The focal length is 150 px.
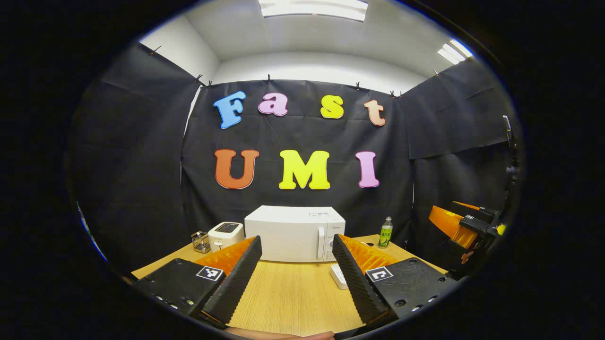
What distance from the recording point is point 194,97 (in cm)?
82.2

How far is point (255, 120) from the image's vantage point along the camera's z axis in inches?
38.38

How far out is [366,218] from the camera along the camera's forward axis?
3.021ft

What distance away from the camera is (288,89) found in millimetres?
1013

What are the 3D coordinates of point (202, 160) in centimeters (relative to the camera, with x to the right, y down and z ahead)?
(-65.6, -8.6, 87.5)

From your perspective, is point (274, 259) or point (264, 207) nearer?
point (274, 259)

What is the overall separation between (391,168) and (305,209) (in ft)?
2.383

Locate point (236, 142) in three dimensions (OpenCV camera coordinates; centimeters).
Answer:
(-42.3, -22.7, 94.4)

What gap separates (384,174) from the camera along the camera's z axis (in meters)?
0.963

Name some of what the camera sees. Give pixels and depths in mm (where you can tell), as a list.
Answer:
- shut microwave oven (294, 234): 517 mm
- tabletop (288, 293)

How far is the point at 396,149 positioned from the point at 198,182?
1.458 meters

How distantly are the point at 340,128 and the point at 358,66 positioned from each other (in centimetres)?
102.5

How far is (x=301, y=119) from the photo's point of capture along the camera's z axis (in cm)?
100.5

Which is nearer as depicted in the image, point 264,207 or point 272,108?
point 264,207

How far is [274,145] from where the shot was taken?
978 millimetres

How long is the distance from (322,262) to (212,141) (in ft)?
3.414

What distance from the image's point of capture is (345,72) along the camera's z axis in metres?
1.097

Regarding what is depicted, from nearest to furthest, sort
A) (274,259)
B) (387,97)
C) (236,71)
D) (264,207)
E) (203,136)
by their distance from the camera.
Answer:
1. (274,259)
2. (264,207)
3. (203,136)
4. (387,97)
5. (236,71)
